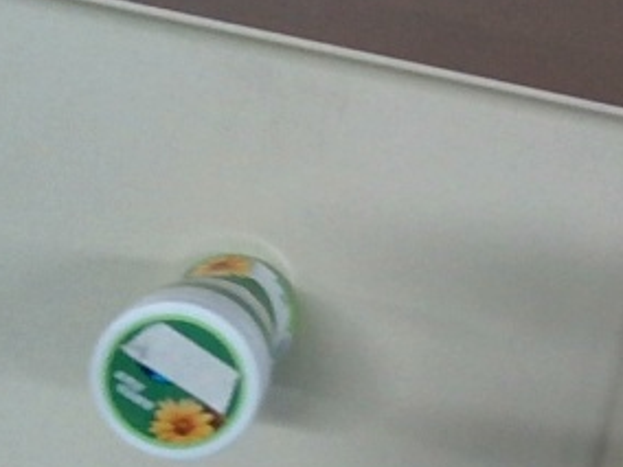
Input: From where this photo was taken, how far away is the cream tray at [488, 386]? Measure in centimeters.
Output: 35.6
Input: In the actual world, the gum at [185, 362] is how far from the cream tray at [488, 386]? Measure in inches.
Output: 5.7
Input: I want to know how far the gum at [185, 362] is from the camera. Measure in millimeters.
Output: 271
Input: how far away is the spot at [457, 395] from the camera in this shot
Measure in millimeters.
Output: 358
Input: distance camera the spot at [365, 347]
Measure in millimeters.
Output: 360
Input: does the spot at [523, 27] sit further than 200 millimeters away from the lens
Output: yep
